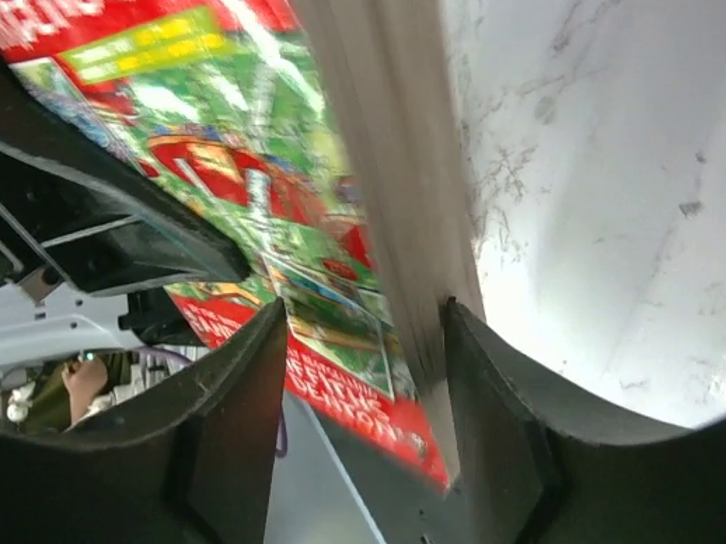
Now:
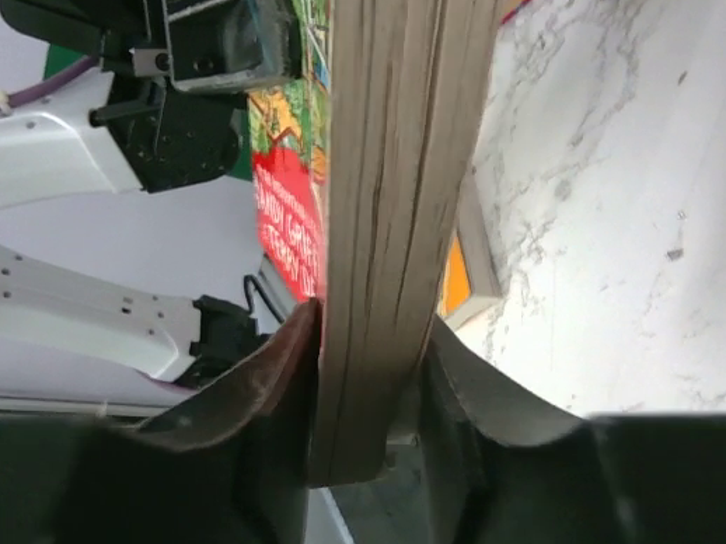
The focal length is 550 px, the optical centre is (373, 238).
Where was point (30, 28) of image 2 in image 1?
moved
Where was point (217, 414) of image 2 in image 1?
on the gripper
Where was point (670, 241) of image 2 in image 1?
[684, 191]
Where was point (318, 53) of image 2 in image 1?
moved
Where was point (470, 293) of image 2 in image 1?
hidden
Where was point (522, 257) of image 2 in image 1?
[498, 191]
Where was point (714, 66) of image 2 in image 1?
out of view
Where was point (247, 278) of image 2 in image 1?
hidden
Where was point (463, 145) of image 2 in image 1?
moved
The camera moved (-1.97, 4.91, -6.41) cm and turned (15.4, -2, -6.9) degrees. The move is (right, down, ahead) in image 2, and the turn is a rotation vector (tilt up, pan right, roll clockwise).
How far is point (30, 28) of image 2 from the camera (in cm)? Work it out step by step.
Match in image 1: it moved, so can't triangulate
Estimated depth ≈ 25.5 cm
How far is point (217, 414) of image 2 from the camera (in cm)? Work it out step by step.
Match in image 1: it moves with the camera, so can't triangulate
Estimated depth ≈ 7.7 cm
